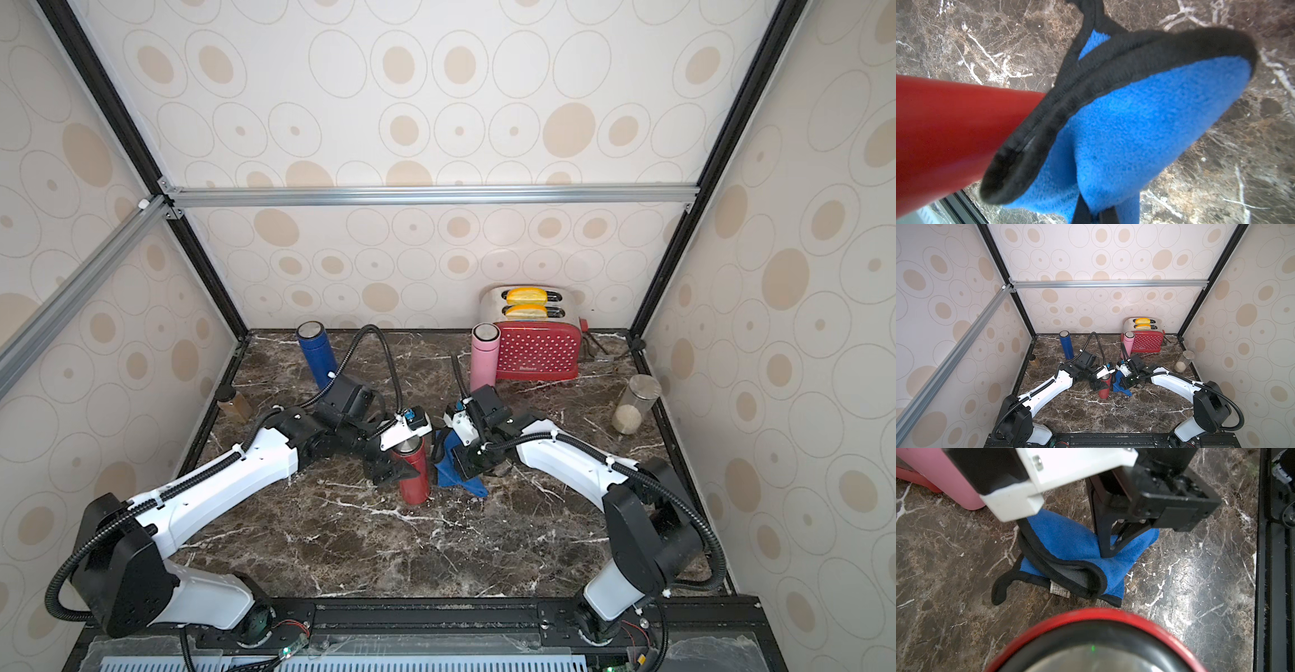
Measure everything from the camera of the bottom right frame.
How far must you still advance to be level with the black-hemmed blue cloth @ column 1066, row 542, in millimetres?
about 99 mm

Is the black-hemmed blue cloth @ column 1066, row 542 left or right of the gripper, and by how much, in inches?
left: 1.2 in

